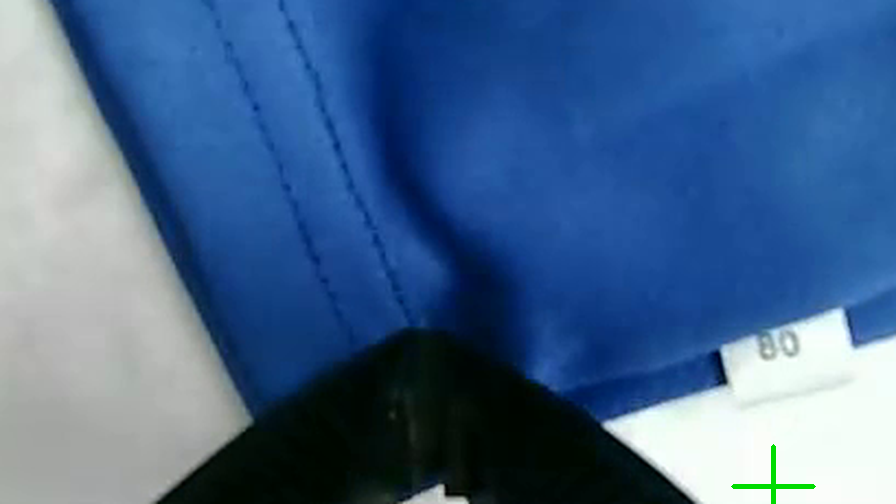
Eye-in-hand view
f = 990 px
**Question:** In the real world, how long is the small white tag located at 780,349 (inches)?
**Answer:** Approximately 0.6 inches

